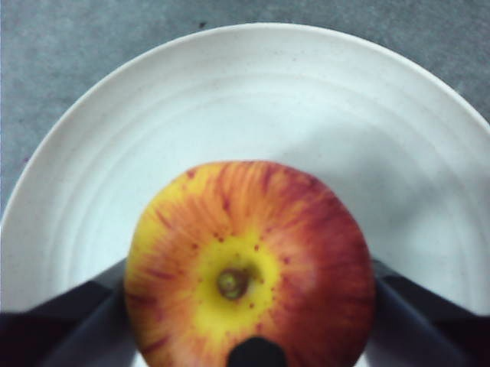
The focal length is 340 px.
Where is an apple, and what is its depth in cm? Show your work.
Pixel: (247, 250)
Opposite edges: (127, 264), (370, 264)
Size in pixels = 370 − 127 = 243 px
True size ≈ 6.3 cm
Depth = focal length × true size / size in pixels = 340 × 6.3 / 243 = 8.8 cm
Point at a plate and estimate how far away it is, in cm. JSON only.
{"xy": [318, 101], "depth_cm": 14.3}
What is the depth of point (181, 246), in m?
0.086
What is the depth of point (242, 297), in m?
0.082
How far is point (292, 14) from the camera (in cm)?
16.4
